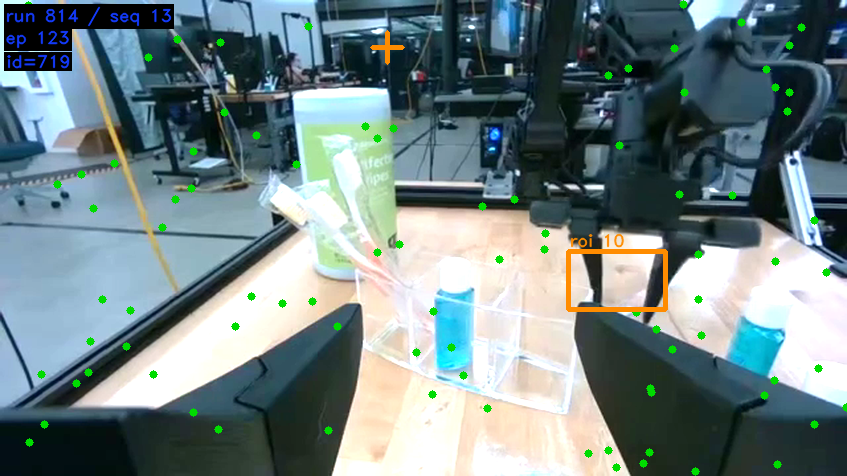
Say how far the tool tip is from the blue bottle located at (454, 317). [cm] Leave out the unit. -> 24.2
